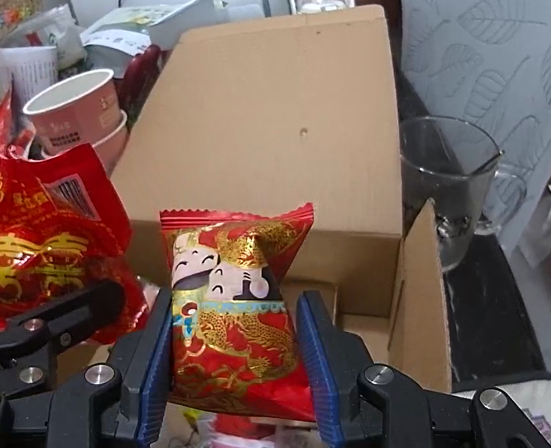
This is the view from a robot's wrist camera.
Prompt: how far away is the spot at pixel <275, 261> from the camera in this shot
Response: approx. 11.9 cm

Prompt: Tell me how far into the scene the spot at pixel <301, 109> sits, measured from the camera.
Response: approx. 28.9 cm

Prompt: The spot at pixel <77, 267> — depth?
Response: approx. 14.1 cm

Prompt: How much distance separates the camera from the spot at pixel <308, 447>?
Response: approx. 18.2 cm

